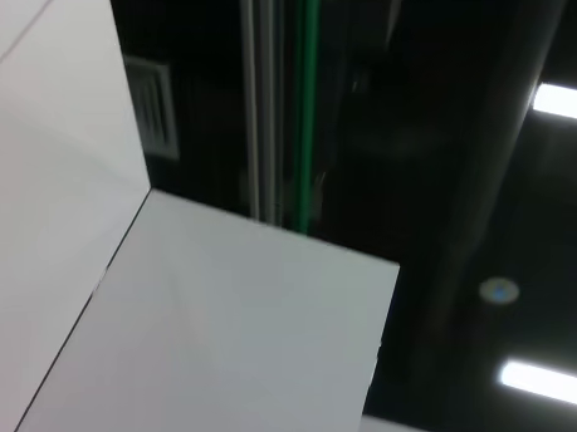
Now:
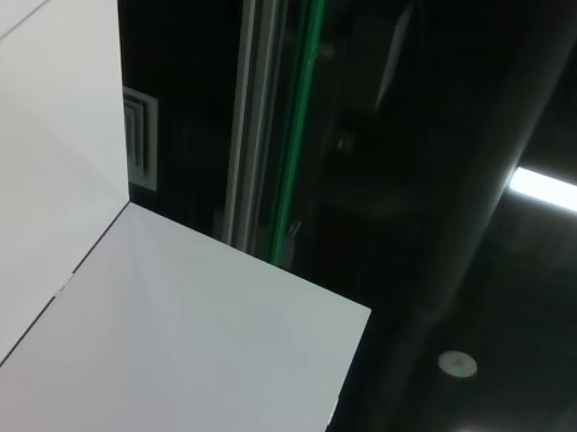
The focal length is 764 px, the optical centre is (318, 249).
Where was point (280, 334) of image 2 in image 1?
[312, 304]
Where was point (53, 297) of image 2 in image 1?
[89, 295]
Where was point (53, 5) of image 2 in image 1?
[44, 16]
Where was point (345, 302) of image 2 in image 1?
[372, 262]
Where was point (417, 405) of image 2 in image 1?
[463, 334]
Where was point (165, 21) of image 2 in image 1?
out of view
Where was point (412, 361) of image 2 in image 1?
[453, 292]
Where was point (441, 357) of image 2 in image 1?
[482, 285]
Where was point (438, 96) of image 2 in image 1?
[448, 25]
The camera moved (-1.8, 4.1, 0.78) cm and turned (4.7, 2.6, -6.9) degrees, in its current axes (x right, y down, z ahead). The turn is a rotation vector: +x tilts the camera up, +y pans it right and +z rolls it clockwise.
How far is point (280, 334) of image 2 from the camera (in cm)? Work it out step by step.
Match in image 1: (312, 304)
Lens distortion: small
With the camera's turn undone = (312, 304) rotated by (-4.7, -2.6, 6.9) degrees = (267, 364)
Parallax in y = 364 − 334 = 30 px
Pixels from centre = 364 − 249 = 115 px
Depth = (focal length × move down − pixels from centre × move ahead) / parallax = (764 × 4.1 − 115 × 0.78) / 30 = (3132.4 − 89.7) / 30 = 3042.7 / 30 = 101.4 cm
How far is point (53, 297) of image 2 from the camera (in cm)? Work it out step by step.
Match in image 1: (89, 295)
Lens distortion: small
With the camera's turn undone = (89, 295) rotated by (-4.7, -2.6, 6.9) degrees = (41, 329)
Parallax in y = 329 − 297 = 32 px
Pixels from centre = 329 − 249 = 80 px
Depth = (focal length × move down − pixels from centre × move ahead) / parallax = (764 × 4.1 − 80 × 0.78) / 32 = (3132.4 − 62.4) / 32 = 3070 / 32 = 95.9 cm
